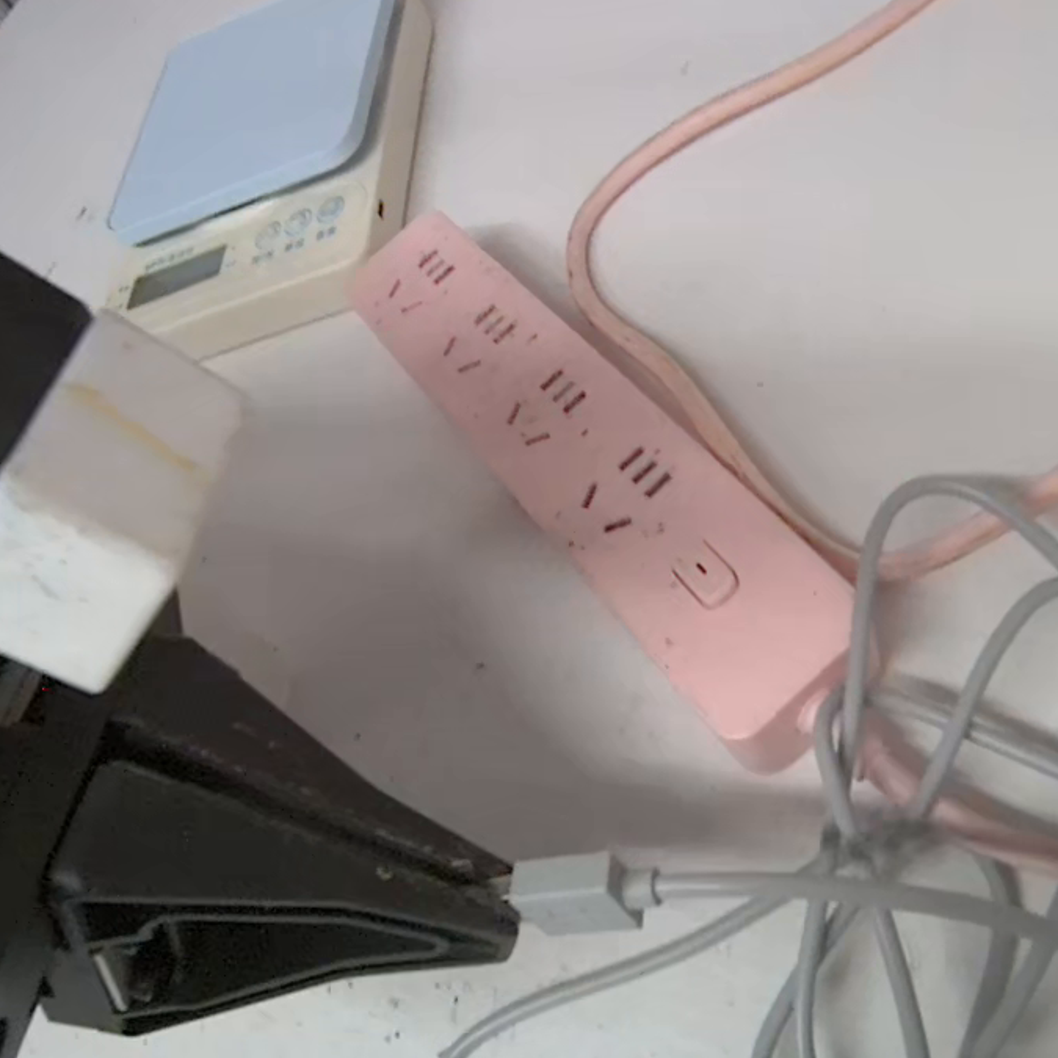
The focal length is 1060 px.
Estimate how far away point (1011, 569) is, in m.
0.26
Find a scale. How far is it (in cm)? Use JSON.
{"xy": [268, 165], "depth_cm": 41.8}
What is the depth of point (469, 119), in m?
0.44
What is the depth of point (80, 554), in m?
0.11
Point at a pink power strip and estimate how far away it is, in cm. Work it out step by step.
Pixel: (707, 576)
Endpoints: (552, 533), (678, 425)
Apparent span = √((678 - 552)² + (533 - 425)²) = 166 px
Physical span ≈ 4.2 cm
Depth = focal length × physical span / apparent span = 1060 × 4.2 / 166 = 26.8 cm
